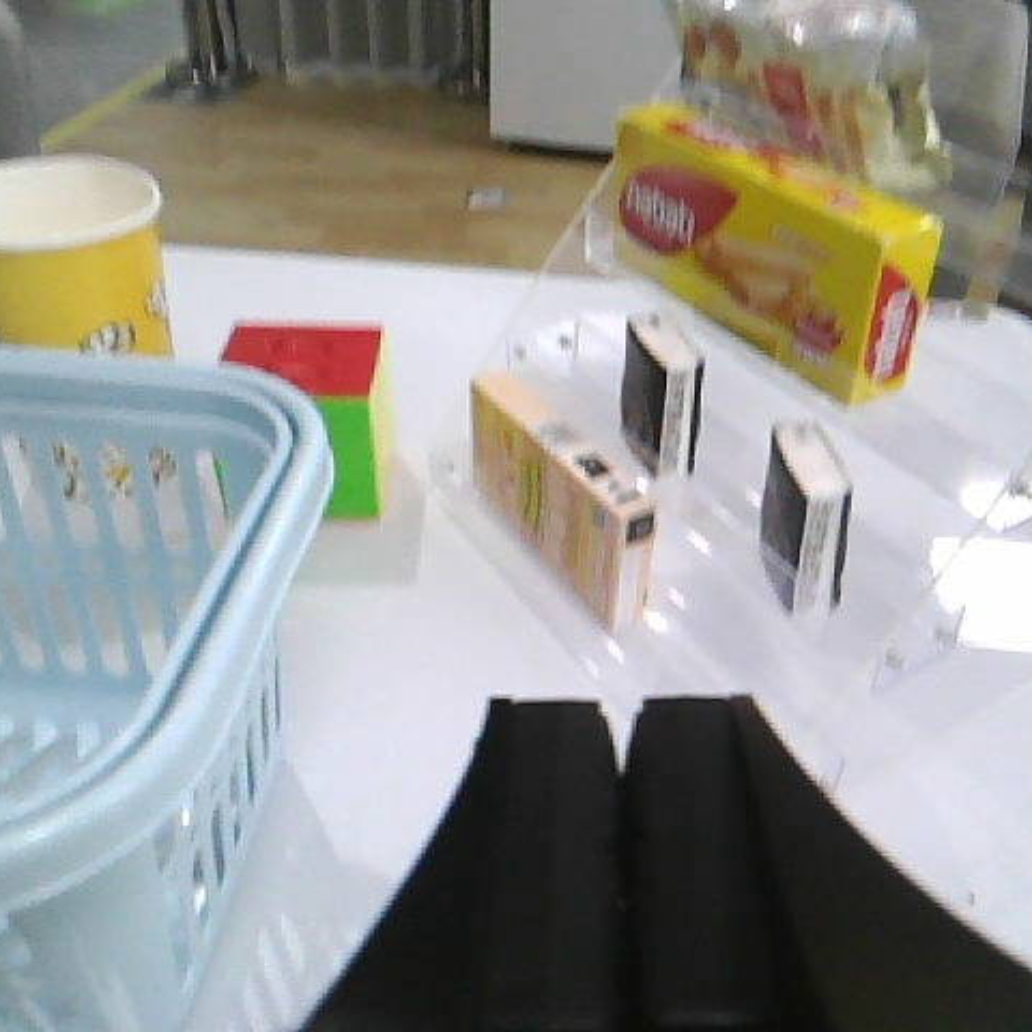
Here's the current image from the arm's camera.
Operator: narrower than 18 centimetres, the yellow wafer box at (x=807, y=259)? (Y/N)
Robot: Y
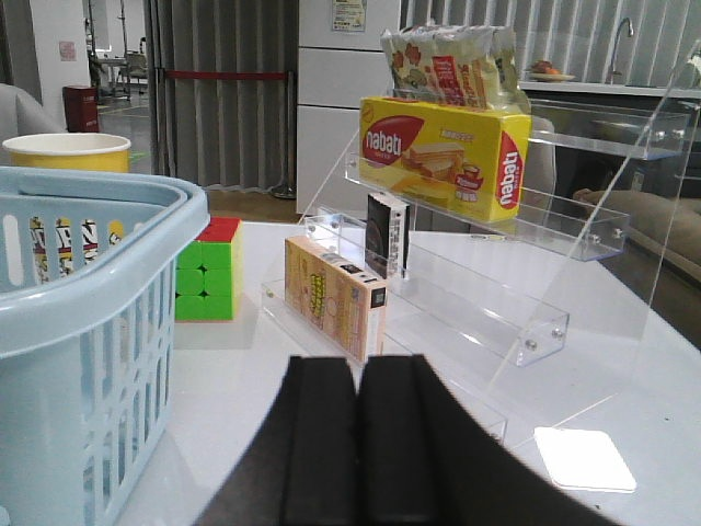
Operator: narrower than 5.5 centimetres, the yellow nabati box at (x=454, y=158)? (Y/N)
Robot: N
